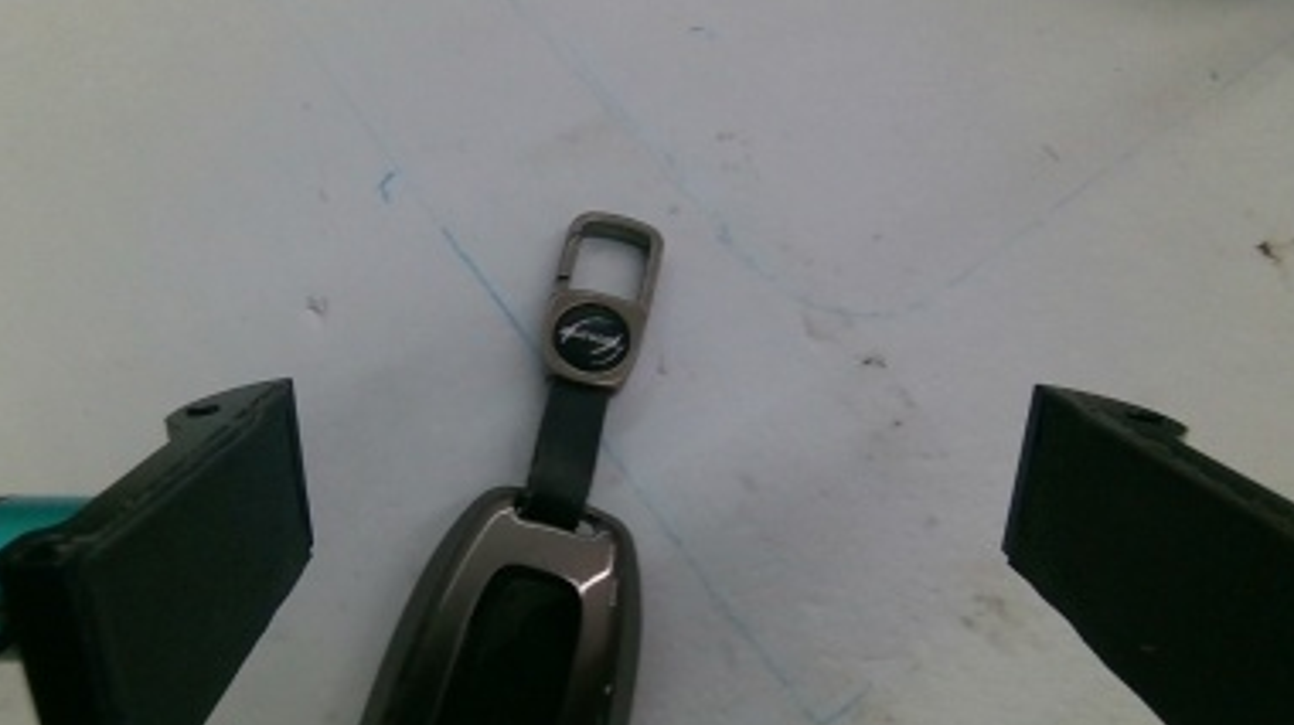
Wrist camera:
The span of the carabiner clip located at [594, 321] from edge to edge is 2.0cm.
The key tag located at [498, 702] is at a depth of 11.5cm.
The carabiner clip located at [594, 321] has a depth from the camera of 15.1cm.
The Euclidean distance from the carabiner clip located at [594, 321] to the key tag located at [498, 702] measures 7.3cm.
